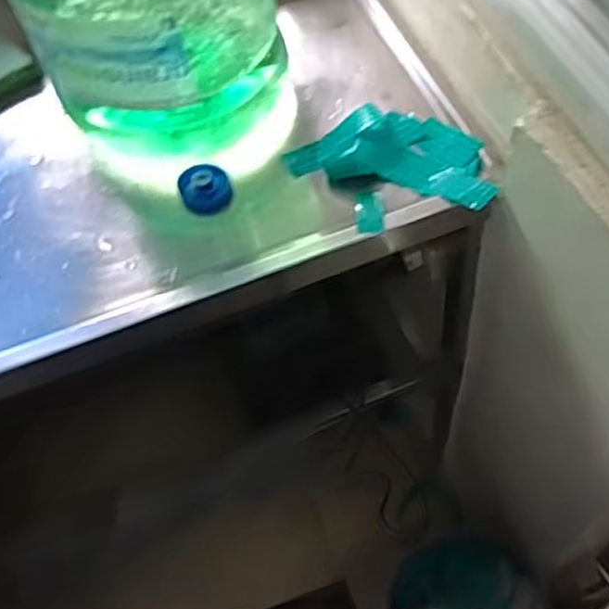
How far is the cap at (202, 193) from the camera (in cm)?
77.3
